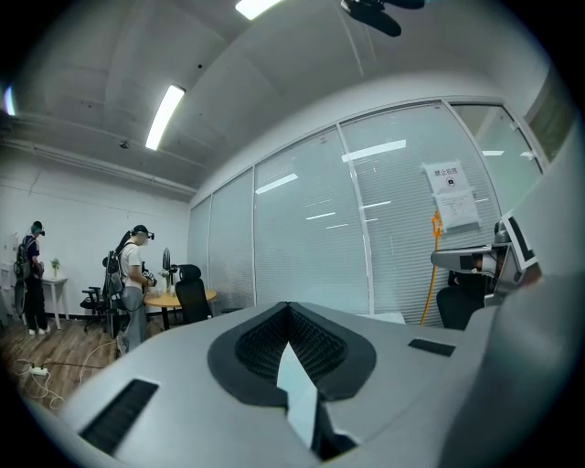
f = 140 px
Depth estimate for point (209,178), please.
2.43 m
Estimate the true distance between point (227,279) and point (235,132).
2.65 m
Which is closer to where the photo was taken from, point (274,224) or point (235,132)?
point (274,224)
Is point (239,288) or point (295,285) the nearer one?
point (295,285)
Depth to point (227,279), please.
1.69 m
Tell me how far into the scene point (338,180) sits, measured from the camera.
1.07 m
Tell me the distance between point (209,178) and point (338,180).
2.54 m
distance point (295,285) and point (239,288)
0.80 m
